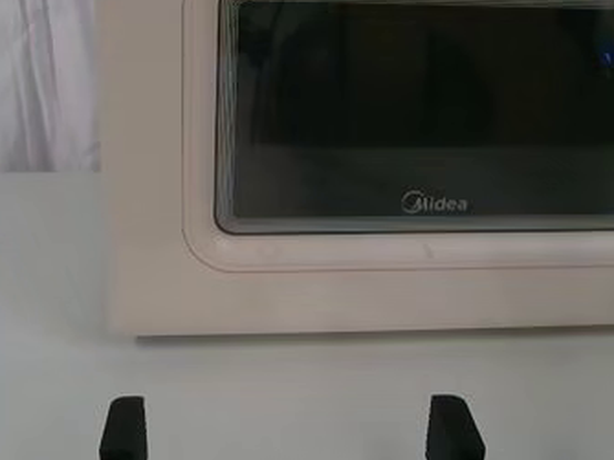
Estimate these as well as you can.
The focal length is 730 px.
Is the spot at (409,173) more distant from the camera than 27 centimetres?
Yes
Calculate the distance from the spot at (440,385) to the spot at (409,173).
11.3 centimetres
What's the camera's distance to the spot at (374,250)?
38.5 centimetres
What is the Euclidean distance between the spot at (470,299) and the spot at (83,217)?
29.1 centimetres
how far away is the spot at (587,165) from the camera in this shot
38.7 centimetres
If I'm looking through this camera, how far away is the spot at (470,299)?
41.0 centimetres
